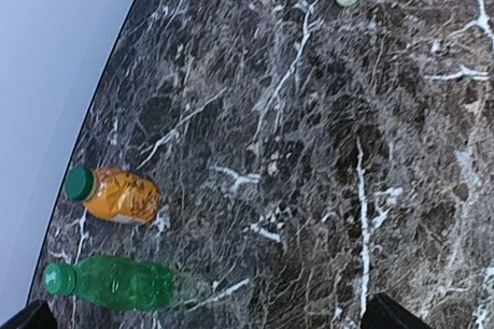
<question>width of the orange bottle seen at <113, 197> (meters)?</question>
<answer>Around 0.063 m.</answer>
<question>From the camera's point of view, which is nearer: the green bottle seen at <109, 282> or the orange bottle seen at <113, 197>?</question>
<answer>The green bottle.</answer>
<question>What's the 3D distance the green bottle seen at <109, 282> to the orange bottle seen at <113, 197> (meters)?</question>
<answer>Around 0.107 m.</answer>
